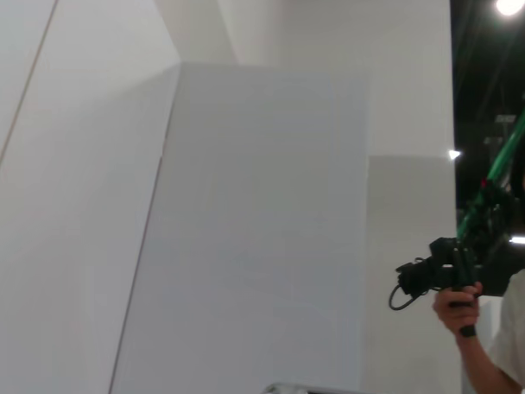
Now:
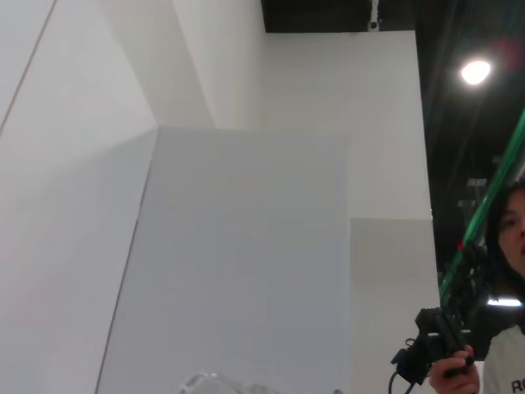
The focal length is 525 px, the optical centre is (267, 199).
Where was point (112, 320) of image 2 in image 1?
[140, 248]
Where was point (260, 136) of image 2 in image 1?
[281, 73]
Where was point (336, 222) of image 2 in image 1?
[353, 160]
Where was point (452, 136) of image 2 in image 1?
[482, 71]
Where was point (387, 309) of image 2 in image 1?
[403, 245]
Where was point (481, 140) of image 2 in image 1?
[512, 75]
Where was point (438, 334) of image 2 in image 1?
[452, 266]
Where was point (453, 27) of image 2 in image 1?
out of view
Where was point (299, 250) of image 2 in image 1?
[316, 186]
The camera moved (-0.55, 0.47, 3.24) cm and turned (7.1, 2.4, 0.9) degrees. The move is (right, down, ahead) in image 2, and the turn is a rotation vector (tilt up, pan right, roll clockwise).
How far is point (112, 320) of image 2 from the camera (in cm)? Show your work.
Same point in image 1: (140, 248)
Lens distortion: small
Corrected for the turn = (140, 248) rotated by (-7.1, -2.4, -0.9) degrees = (115, 318)
Shift in x = 115 − 112 = 3 px, too small to triangulate
Estimated depth ≈ 86.1 cm
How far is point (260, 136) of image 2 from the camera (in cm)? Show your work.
Same point in image 1: (281, 73)
Lens distortion: small
Corrected for the turn = (281, 73) rotated by (-7.1, -2.4, -0.9) degrees = (257, 140)
Shift in y = 140 − 136 = 4 px, too small to triangulate
Estimated depth ≈ 104.2 cm
